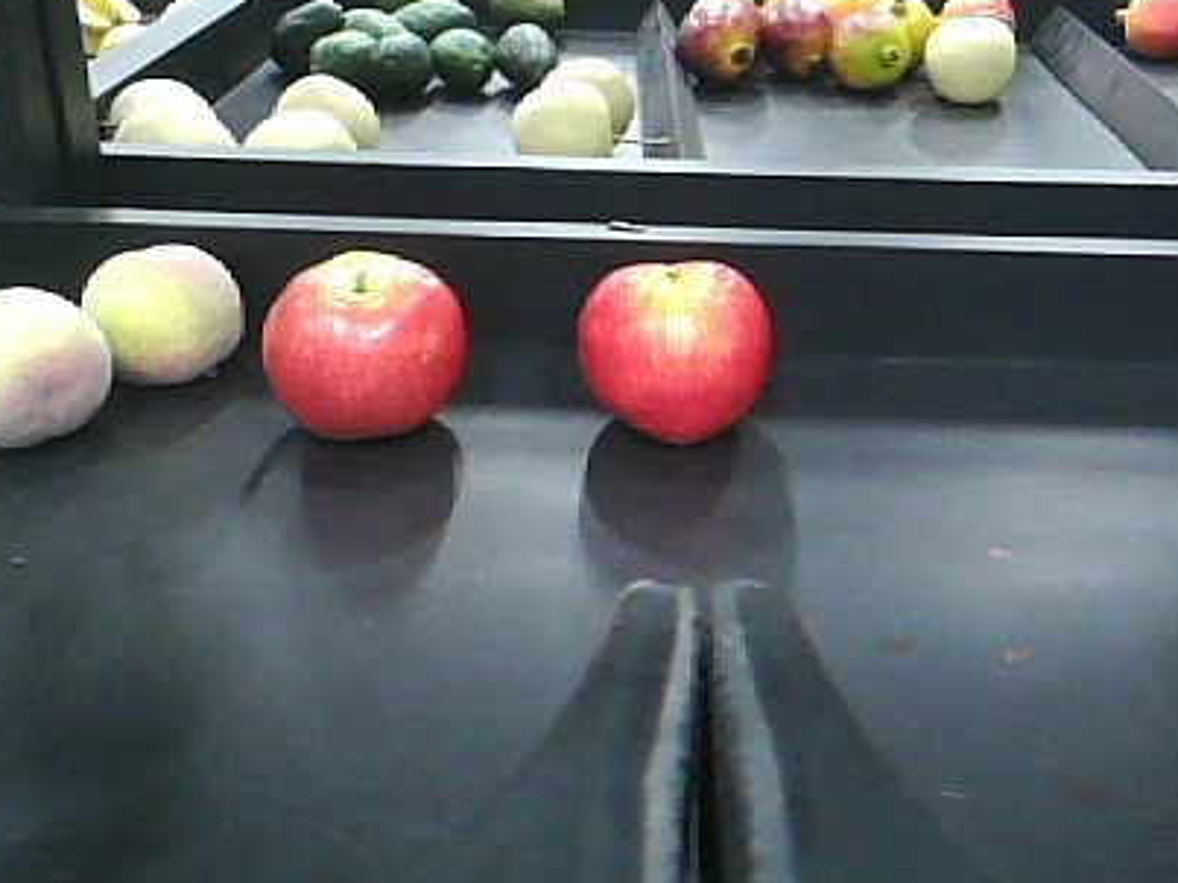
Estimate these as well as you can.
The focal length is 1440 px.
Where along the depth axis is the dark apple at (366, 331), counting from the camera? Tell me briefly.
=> 0.694 metres.
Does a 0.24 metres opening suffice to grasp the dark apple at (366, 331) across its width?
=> yes
